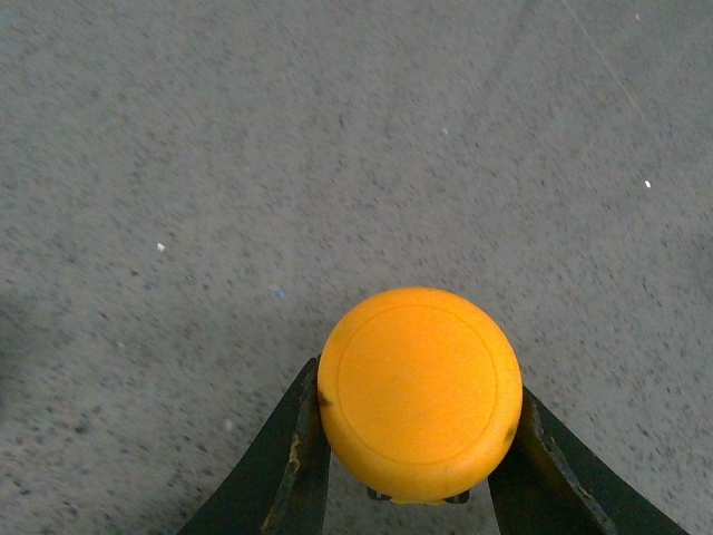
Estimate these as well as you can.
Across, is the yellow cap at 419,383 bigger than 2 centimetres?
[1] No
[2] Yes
2

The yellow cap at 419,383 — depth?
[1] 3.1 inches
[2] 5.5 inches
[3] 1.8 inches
1

